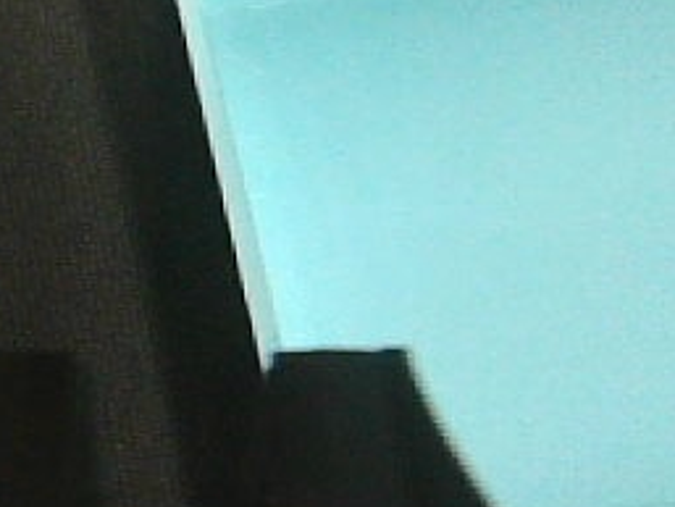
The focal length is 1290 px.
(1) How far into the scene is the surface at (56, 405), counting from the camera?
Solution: 10.0 centimeters
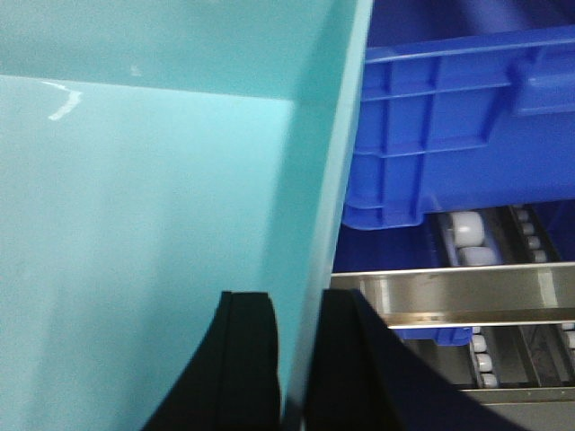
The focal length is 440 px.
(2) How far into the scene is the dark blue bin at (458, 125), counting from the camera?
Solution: 30.5 centimeters
